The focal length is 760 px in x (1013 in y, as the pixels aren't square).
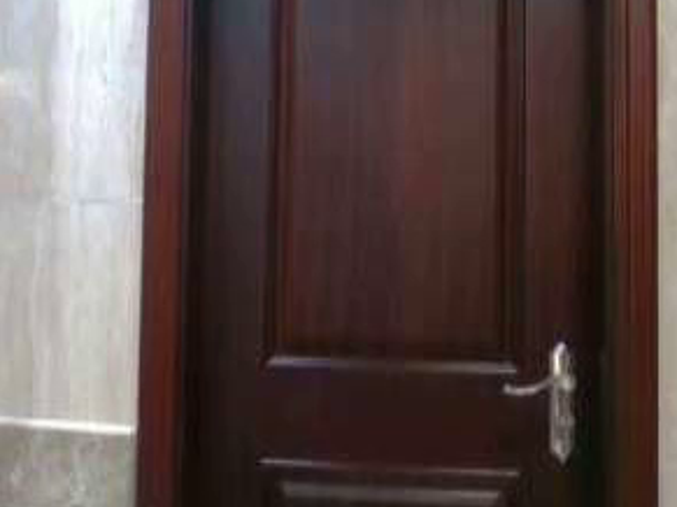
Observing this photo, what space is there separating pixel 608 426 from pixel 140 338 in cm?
75.2

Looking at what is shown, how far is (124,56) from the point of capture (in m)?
1.280

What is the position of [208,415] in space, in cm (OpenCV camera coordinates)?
(-22.7, 21.2, 130.3)

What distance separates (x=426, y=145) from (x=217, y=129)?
0.373 meters

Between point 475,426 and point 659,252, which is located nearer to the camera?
point 659,252

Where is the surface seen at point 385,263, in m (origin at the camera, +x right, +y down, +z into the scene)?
(0.081, 0.014, 1.316)

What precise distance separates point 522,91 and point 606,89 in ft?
0.461

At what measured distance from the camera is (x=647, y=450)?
1.147 meters

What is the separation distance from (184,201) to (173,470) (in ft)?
1.084

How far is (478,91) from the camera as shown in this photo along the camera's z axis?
4.385ft

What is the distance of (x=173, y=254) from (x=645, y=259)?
2.429 ft

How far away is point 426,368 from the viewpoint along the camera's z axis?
1.294 metres

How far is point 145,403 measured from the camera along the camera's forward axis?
47.26 inches

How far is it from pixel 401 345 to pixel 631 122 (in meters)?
0.453

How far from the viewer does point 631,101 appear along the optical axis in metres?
1.205

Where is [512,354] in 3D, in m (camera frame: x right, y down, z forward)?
(0.296, 0.129, 1.287)

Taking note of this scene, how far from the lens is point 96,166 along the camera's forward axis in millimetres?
1264

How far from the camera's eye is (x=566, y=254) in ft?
4.253

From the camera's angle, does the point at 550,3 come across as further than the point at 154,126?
Yes

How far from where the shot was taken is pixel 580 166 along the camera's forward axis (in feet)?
4.296
